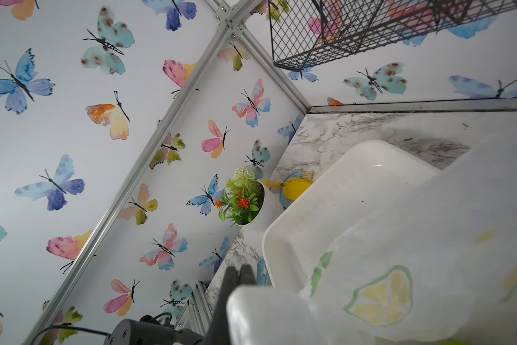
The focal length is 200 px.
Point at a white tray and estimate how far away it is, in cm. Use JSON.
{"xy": [375, 172], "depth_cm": 44.4}
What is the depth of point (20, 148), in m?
0.481
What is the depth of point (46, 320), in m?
0.524
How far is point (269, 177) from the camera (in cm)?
79.2
